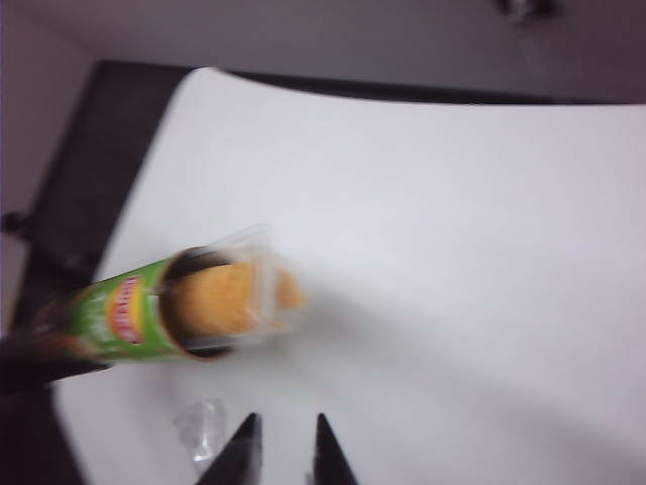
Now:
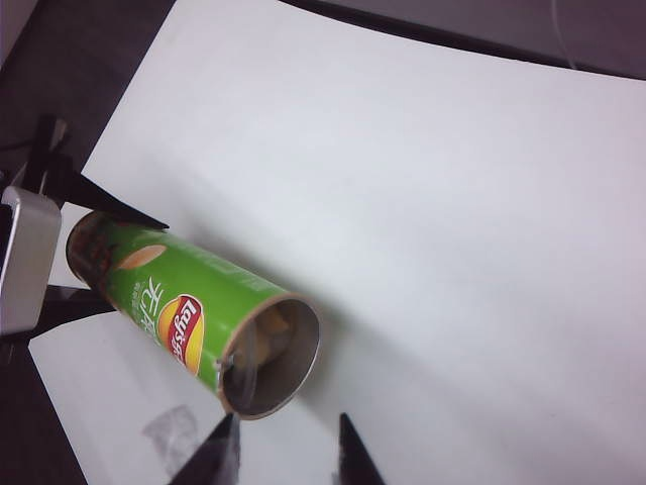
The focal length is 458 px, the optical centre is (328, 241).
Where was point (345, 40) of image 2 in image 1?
[324, 109]
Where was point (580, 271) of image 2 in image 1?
[555, 294]
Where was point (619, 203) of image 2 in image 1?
[583, 223]
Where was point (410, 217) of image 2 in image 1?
[392, 262]
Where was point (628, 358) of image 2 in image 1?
[613, 378]
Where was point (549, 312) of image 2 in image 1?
[531, 340]
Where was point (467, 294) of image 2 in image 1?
[452, 331]
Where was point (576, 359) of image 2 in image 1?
[563, 385]
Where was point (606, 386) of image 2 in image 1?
[595, 410]
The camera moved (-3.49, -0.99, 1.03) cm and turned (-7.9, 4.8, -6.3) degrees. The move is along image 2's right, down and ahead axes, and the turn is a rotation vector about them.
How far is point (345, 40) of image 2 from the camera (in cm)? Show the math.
Match in image 1: (324, 109)
Lens distortion: small
Corrected for the turn = (324, 109) rotated by (7.9, -4.8, 6.3) degrees = (303, 35)
Shift in x = 303 - 345 = -42 px
Pixels from centre = 303 - 328 = -25 px
Depth = (focal length · move right - pixels from centre · move ahead) / shift = (458 · (-3.49) - (-25) · 1.03) / (-42) = (-1598.42 - (-25.75)) / (-42) = -1572.67 / (-42) = 37.4 cm
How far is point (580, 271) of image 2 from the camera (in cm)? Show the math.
Match in image 1: (555, 294)
Lens distortion: small
Corrected for the turn = (555, 294) rotated by (7.9, -4.8, 6.3) degrees = (504, 251)
Shift in x = 504 - 580 = -76 px
Pixels from centre = 504 - 328 = 176 px
Depth = (focal length · move right - pixels from centre · move ahead) / shift = (458 · (-3.49) - 176 · 1.03) / (-76) = (-1598.42 - 181.28) / (-76) = -1779.7 / (-76) = 23.4 cm
